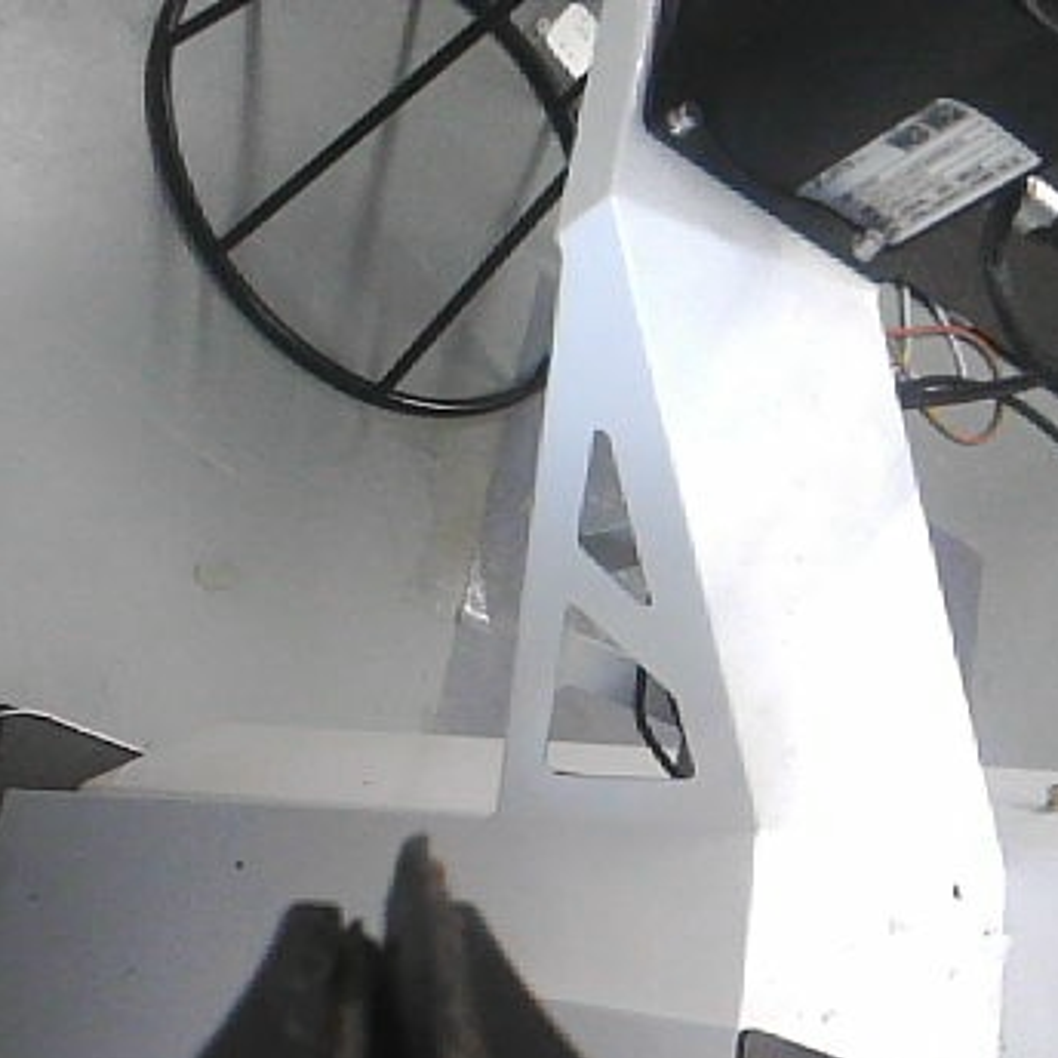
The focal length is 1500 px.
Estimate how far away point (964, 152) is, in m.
0.405
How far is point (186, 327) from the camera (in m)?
1.226
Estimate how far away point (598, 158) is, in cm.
41.2
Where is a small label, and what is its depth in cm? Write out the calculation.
Pixel: (945, 155)
Endpoints: (847, 218), (1000, 126)
Size in the image = √((1000 − 847)² + (218 − 126)²) = 179 px
Real size ≈ 5.0 cm
Depth = focal length × real size ÷ size in the image = 1500 × 5.0 ÷ 179 = 41.9 cm
